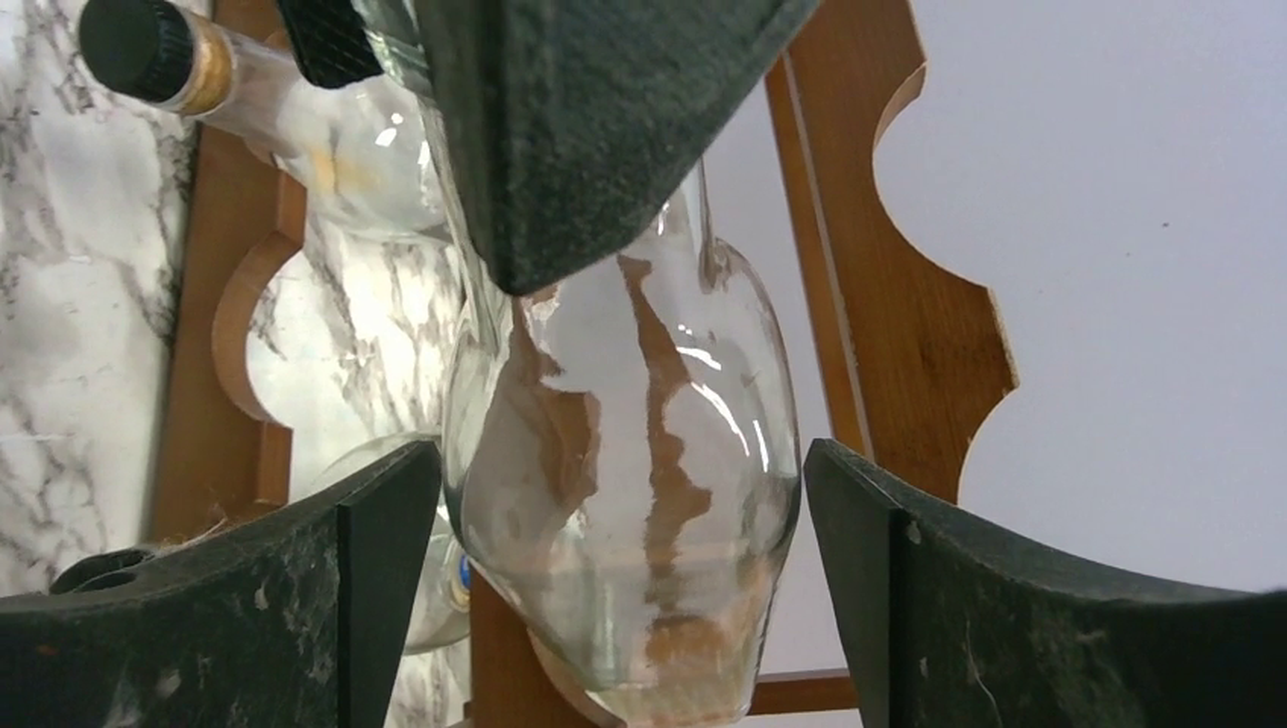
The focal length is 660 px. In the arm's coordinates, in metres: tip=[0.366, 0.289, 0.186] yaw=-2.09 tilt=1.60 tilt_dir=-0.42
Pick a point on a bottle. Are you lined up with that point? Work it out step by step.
Bottle: at (342, 135)
Going straight down, the gripper lands at: (37, 550)
Gap right in the picture: about -0.036 m, after correcting for the viewing angle (in raw pixels, the point is right of the landing spot)
Gap up in the picture: about 0.150 m
Picture right, in the arm's axes = (cos(yaw), sin(yaw)) = (cos(-2.09), sin(-2.09)) = (-0.496, -0.868)
Picture up, in the arm's axes = (-sin(yaw), cos(yaw)) = (0.868, -0.496)
Move = gap right * picture right + gap up * picture up = -0.036 * (-0.496, -0.868) + 0.150 * (0.868, -0.496) = (0.148, -0.043) m
New position = tip + move = (0.366, 0.289) + (0.148, -0.043) = (0.514, 0.246) m
Length of the move = sqrt(0.148^2 + (-0.043)^2) = 0.154 m
Lined up (within 0.02 m)? 0.154 >= 0.02, so no
